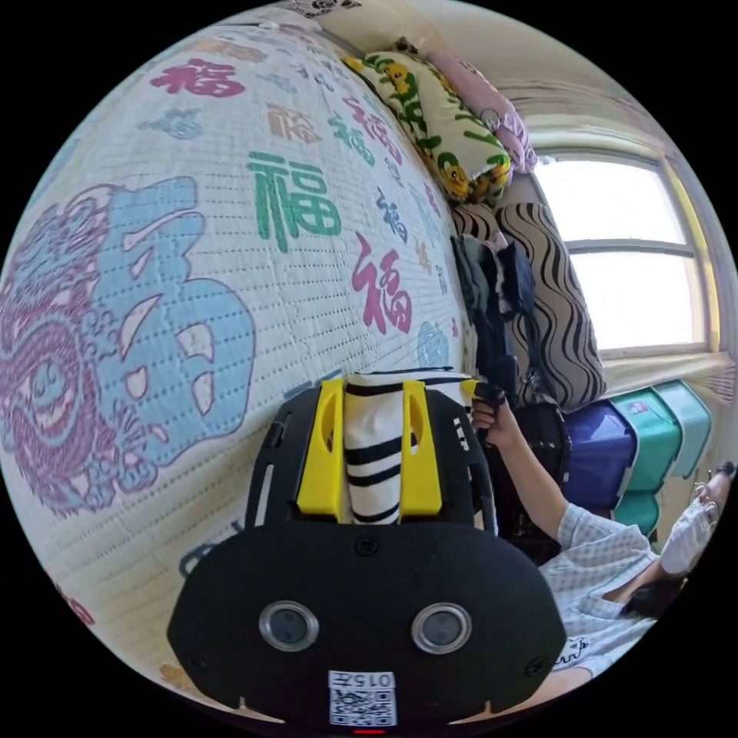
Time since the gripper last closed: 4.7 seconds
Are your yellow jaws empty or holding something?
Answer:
Holding striped fabric.
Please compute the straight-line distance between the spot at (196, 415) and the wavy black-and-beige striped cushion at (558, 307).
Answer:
131.7 centimetres.
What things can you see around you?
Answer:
I can see a quilted bed cover with Chinese characters, pillows, dark clothes, a window, plastic bins, a person and a gripper holding striped cloth.
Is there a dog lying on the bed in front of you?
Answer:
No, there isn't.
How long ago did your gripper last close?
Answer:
My gripper last closed 4.7 seconds ago.
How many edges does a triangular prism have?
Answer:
Nine edges.
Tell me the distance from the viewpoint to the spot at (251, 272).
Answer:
12.7 centimetres.
